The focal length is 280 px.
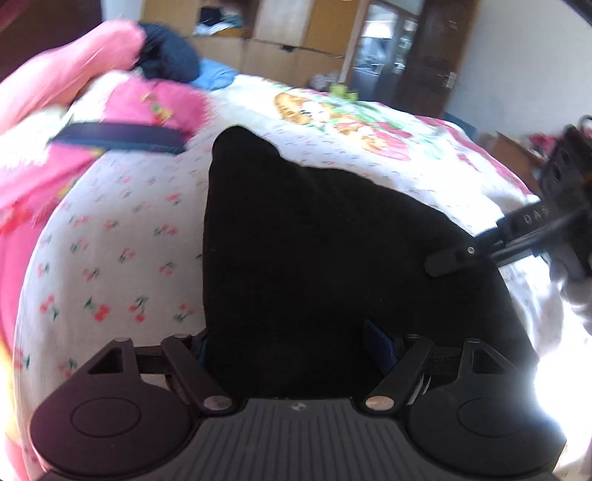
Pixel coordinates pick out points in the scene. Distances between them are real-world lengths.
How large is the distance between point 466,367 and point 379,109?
118.7 cm

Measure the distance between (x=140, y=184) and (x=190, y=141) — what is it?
0.660 ft

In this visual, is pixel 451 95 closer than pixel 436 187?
No

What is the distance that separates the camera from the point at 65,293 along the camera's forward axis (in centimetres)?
13.3

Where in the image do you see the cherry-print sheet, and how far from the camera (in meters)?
(111, 259), 0.166 meters

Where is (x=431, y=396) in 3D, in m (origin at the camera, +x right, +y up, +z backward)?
(0.034, -0.036, -0.057)

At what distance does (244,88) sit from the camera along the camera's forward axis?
0.717 m

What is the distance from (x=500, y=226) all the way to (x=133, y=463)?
0.222 meters

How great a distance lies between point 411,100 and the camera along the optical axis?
257.4 centimetres

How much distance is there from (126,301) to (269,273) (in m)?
0.100

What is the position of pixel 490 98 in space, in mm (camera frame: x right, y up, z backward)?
(1761, 1433, -1746)

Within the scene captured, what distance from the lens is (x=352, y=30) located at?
1670 millimetres

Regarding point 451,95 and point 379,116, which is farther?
point 451,95

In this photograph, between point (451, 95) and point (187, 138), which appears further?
point (451, 95)

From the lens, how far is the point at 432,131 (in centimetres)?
92.8

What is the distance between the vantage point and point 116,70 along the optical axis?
1.485ft

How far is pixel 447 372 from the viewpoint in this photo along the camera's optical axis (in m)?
0.078

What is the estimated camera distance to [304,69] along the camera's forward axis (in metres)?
1.852
